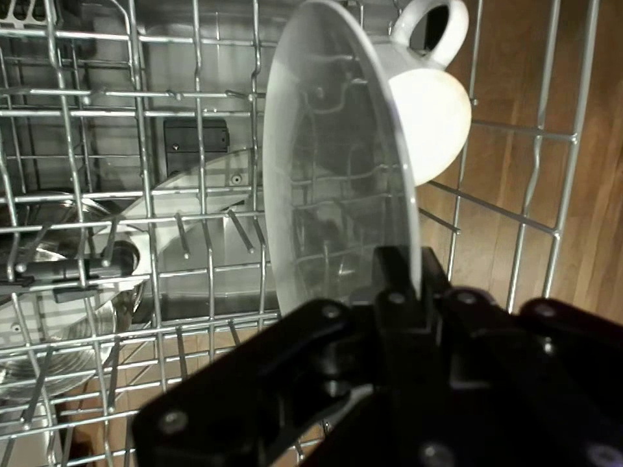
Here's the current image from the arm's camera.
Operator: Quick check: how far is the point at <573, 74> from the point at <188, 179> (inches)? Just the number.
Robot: 42.9
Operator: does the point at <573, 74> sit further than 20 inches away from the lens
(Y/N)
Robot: Y
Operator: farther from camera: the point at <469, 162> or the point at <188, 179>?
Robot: point at <469, 162>
